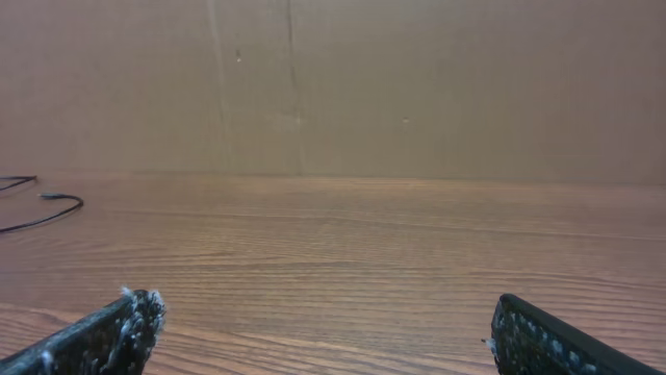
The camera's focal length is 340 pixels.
Of the spot at pixel (494, 85) and the spot at pixel (204, 355), the one sitting further away is the spot at pixel (494, 85).
Along the depth axis, the spot at pixel (142, 89) lies beyond the spot at pixel (325, 34) by 0.096 m.
The range from the camera to the spot at pixel (177, 321) is 0.339 m.
The spot at pixel (303, 158) appears at a camera distance of 0.647 m.
The distance from the camera to the spot at pixel (200, 61) is 0.606 m.
The spot at pixel (494, 85) lies at a distance from the spot at pixel (142, 89) of about 0.638 m.
